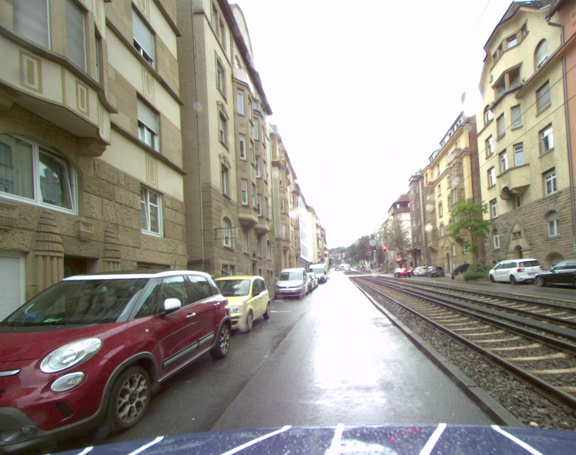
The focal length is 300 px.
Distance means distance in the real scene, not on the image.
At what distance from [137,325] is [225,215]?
1599cm

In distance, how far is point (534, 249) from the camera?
2167 cm

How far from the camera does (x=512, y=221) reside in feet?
82.2

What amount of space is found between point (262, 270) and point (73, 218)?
60.6ft

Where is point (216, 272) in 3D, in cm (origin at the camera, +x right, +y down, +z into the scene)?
(-373, 251, 1719)

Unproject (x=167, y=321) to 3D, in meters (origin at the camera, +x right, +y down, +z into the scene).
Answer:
(-1.45, 1.19, 3.94)

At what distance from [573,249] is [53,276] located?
26.8 metres

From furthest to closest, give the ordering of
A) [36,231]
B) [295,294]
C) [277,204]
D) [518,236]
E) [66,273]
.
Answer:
[277,204]
[518,236]
[295,294]
[66,273]
[36,231]

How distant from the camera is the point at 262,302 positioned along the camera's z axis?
31.0ft

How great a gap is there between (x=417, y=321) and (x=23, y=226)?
1002cm

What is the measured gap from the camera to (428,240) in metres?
48.4

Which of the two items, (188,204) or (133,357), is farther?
(188,204)

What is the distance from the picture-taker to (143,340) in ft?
11.9

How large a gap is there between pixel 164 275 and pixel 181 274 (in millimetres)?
979

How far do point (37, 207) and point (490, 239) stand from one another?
34341 millimetres

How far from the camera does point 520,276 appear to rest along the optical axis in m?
16.6

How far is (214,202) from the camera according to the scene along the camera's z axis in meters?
18.3

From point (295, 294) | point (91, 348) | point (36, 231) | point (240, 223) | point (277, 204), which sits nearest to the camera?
point (91, 348)

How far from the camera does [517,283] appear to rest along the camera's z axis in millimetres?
16976

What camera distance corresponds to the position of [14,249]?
7.47 meters

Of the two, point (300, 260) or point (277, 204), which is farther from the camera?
point (300, 260)

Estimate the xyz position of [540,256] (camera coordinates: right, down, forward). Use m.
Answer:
(20.29, 2.10, 20.99)
